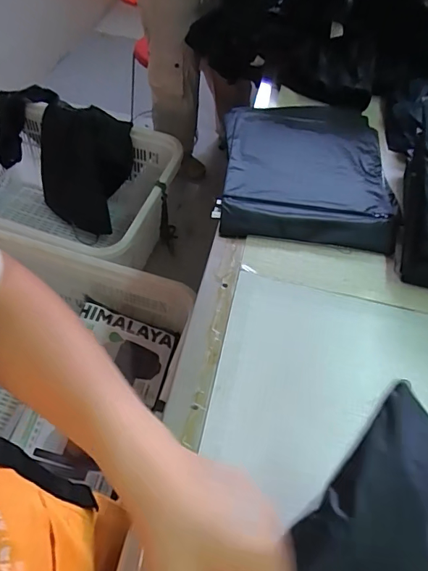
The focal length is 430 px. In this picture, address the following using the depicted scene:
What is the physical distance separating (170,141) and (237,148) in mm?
650

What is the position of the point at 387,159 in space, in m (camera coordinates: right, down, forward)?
(0.332, -0.243, 0.835)

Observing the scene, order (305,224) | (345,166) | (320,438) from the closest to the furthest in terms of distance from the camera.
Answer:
(320,438) → (305,224) → (345,166)

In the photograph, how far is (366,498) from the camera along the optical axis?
12.91 inches

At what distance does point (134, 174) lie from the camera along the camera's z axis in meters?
1.57

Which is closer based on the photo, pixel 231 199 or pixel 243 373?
pixel 243 373

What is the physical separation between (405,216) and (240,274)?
286 mm

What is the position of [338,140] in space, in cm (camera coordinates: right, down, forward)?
(24.0, -28.2, 83.8)

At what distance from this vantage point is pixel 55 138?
1474 millimetres

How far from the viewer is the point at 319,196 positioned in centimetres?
72.4

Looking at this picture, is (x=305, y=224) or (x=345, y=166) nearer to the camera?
(x=305, y=224)

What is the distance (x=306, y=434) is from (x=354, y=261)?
11.38 inches

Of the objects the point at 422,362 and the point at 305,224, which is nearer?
the point at 422,362

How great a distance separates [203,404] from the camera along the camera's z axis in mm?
524

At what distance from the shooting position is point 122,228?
65.53 inches

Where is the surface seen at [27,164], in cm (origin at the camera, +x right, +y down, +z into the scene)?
(-72.2, -47.1, 161.9)

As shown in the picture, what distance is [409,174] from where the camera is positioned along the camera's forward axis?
2.396 feet

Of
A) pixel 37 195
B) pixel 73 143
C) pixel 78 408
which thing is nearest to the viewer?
pixel 78 408

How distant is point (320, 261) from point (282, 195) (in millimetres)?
138

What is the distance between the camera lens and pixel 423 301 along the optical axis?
65.0 centimetres

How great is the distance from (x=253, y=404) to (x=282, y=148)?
1.588 feet

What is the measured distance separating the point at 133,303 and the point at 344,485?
889 mm

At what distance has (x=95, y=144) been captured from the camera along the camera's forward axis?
55.66 inches
